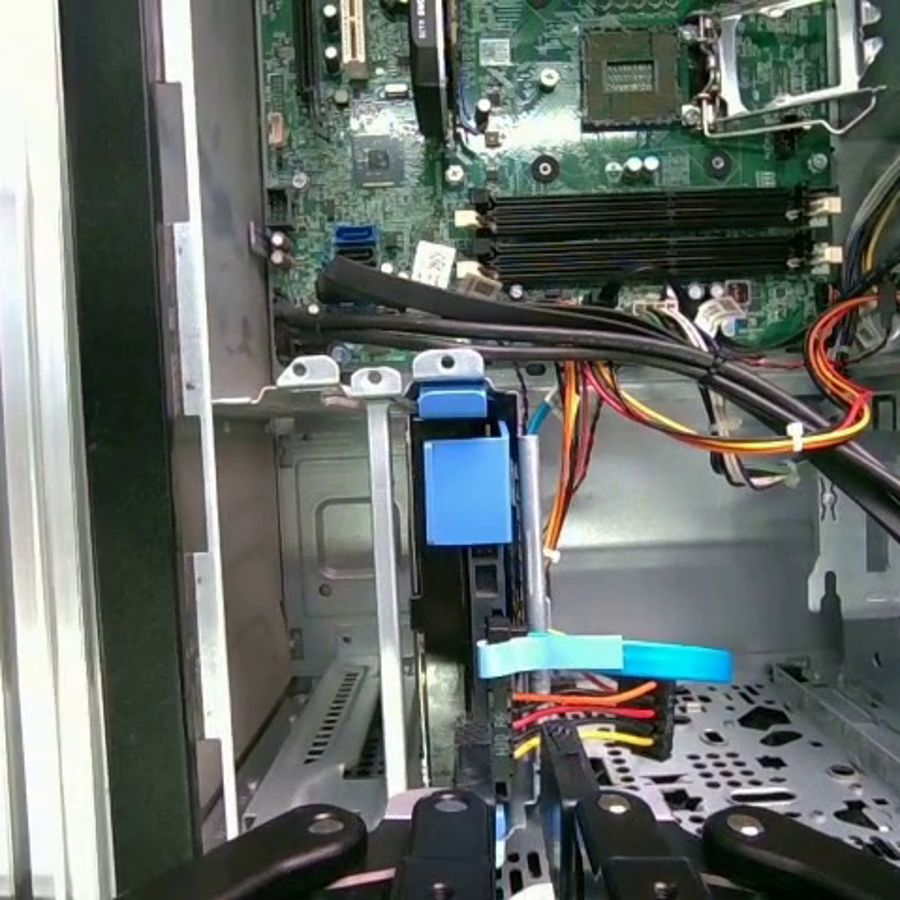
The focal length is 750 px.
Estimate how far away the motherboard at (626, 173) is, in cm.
32.3
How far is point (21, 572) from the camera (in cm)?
34.2
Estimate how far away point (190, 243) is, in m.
0.170
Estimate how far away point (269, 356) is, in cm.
32.1
